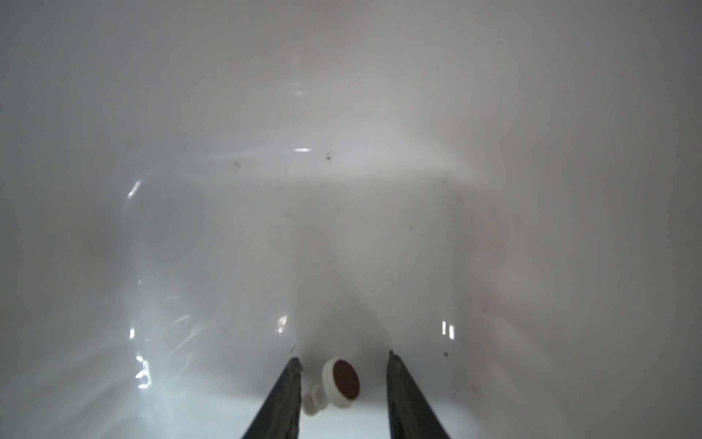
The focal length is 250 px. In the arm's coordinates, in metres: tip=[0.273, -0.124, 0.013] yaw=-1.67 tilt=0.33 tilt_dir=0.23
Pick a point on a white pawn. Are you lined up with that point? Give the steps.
White pawn: pixel (342, 381)
Spot straight below the gripper: (342, 371)
Error right in the image ≈ -0.001 m
Error up in the image ≈ -0.004 m
Image right, in the arm's axes = (cos(yaw), sin(yaw)) = (cos(-1.67), sin(-1.67)) = (-0.099, -0.995)
Image up, in the arm's axes = (-sin(yaw), cos(yaw)) = (0.995, -0.099)
Move = error right · image right + error up · image up = -0.001 · (-0.099, -0.995) + (-0.004) · (0.995, -0.099) = (-0.004, 0.001) m
Goal = tip + move = (0.273, -0.124) + (-0.004, 0.001) = (0.269, -0.123) m
Length of the move = √((-0.004)² + 0.001²) = 0.004 m
Lined up (within 0.02 m)? 0.004 < 0.02, so yes
